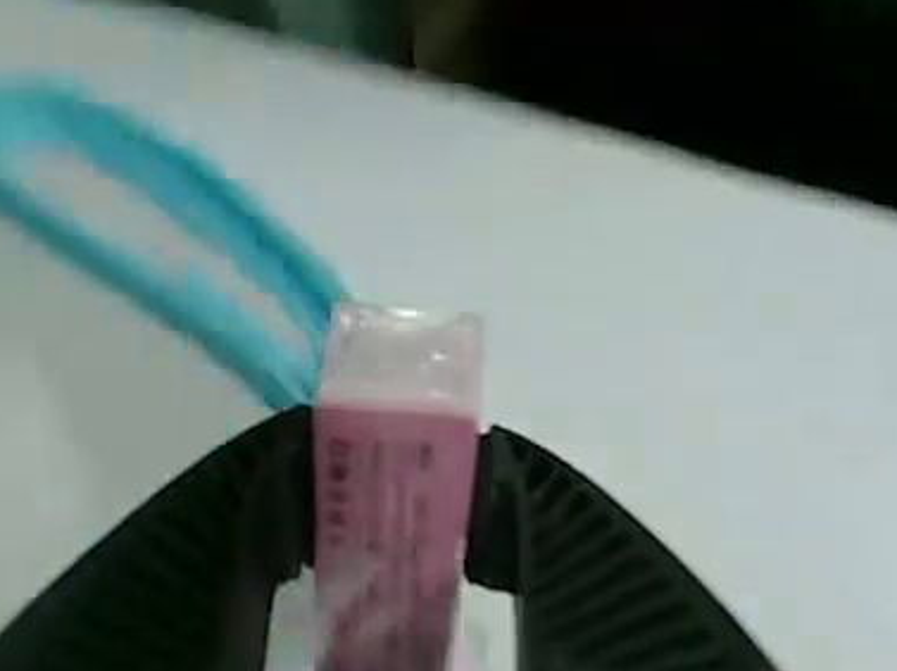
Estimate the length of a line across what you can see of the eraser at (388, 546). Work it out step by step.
Actual size ≈ 1.8 cm
Opposite edges: (316, 540), (465, 553)
Size in the image = sqrt((465 - 316)^2 + (553 - 540)^2) = 150 px
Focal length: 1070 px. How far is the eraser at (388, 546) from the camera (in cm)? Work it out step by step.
Distance = focal length * actual size / size in the image = 1070 * 1.8 / 150 = 12.8 cm
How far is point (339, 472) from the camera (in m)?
0.124
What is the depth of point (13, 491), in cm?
38.4
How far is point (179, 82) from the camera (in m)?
0.524
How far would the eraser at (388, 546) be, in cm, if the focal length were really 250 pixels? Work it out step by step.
Distance = focal length * actual size / size in the image = 250 * 1.8 / 150 = 3.0 cm
